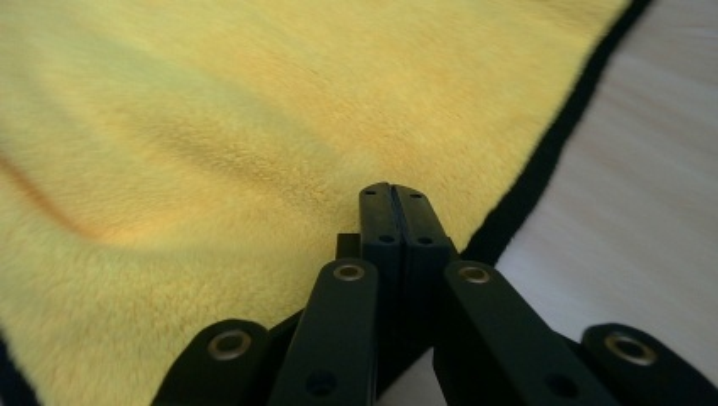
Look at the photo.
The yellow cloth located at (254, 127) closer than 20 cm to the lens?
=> yes
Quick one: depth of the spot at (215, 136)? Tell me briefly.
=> Depth: 10.7 cm.
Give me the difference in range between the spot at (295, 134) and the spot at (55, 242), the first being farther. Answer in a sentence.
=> My estimate is 3.4 cm.
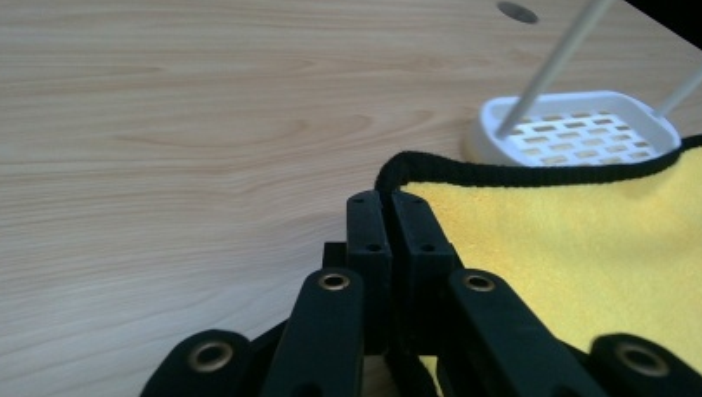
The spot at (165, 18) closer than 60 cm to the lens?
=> yes
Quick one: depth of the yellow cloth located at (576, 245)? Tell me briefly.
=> Depth: 19.5 cm.
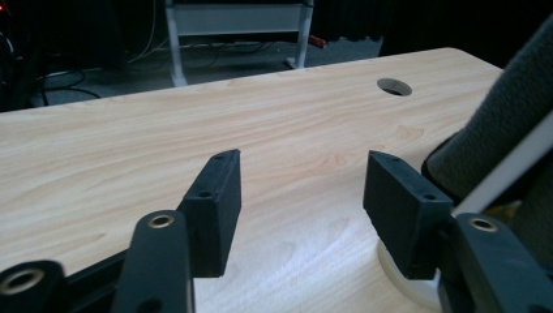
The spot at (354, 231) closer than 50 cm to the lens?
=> yes
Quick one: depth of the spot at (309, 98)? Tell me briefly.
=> Depth: 35.2 cm.
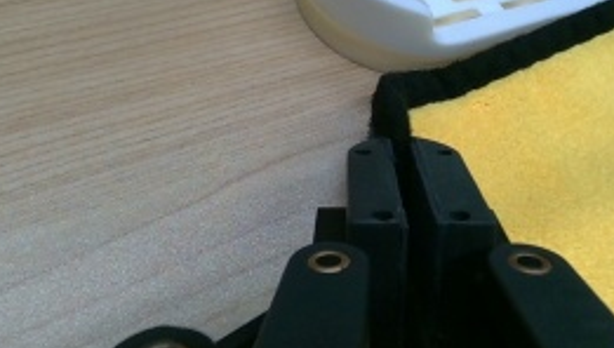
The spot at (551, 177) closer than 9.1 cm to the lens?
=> no
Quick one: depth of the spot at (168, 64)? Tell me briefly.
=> Depth: 14.1 cm.
